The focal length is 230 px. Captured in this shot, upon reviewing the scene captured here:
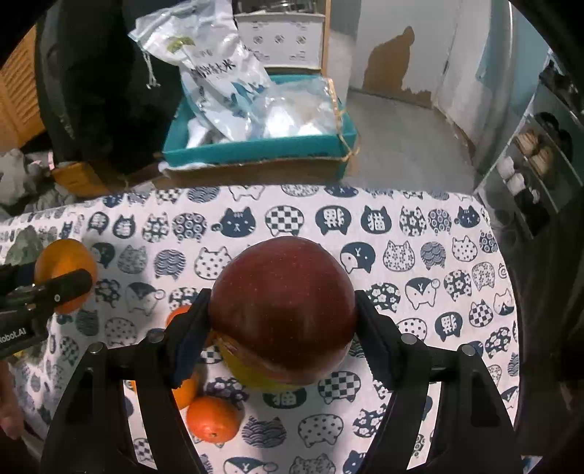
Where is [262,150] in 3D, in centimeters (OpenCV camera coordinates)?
(-3.3, -14.4, 36.0)

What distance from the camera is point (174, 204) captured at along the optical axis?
0.24 m

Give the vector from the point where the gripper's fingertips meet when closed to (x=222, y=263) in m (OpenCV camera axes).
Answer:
(-0.063, -0.008, 0.098)

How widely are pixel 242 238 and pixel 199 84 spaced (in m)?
0.32

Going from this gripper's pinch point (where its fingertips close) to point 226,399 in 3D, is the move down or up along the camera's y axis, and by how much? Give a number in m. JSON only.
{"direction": "down", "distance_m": 0.115}

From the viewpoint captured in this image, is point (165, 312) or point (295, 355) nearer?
point (295, 355)

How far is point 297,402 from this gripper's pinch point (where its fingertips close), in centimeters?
12.2

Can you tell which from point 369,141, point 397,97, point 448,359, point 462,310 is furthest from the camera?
point 397,97

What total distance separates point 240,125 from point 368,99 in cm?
121.6

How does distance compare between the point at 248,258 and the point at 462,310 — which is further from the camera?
the point at 462,310

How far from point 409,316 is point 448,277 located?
7.3 centimetres

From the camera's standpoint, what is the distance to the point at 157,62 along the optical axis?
287 millimetres

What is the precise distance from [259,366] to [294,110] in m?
0.40

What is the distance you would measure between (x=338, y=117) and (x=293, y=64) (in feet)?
1.00

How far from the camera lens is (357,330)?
100mm

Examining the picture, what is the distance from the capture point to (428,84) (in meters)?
1.05

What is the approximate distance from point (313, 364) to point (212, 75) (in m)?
0.45

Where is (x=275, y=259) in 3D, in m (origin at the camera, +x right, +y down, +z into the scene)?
(-0.003, 0.010, 0.094)

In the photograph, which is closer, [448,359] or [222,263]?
[448,359]

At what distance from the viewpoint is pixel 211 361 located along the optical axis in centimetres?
18.3

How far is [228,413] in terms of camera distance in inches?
5.26

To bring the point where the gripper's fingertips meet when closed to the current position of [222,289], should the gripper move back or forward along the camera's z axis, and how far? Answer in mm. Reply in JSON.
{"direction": "back", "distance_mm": 36}

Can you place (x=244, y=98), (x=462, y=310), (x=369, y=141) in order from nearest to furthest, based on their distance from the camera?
(x=462, y=310), (x=244, y=98), (x=369, y=141)

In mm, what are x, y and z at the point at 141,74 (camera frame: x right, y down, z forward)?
(-318, -366, 334)

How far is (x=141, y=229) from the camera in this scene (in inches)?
9.31

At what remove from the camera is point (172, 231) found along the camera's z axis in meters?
0.23

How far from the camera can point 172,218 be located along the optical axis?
0.24m
